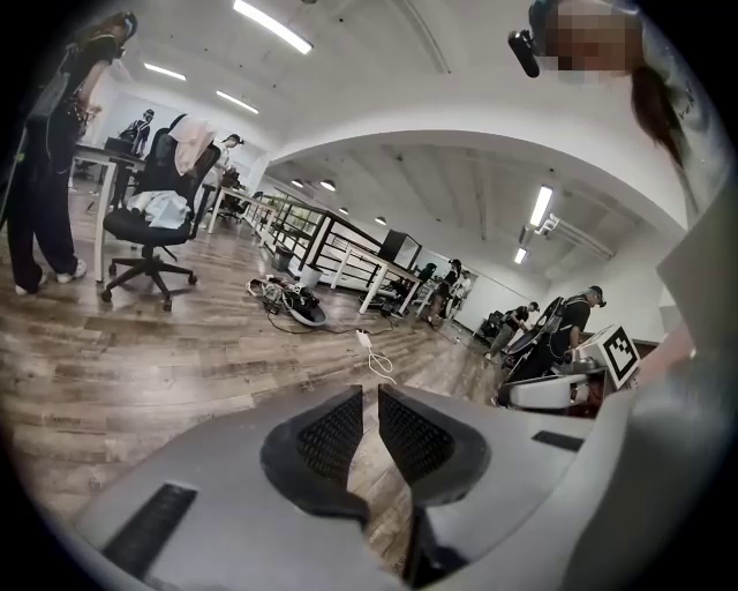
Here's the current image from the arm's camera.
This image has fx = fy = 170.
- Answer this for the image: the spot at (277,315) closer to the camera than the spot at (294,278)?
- Yes
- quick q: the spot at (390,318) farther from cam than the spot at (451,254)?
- No
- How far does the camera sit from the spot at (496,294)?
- About 4.86 m
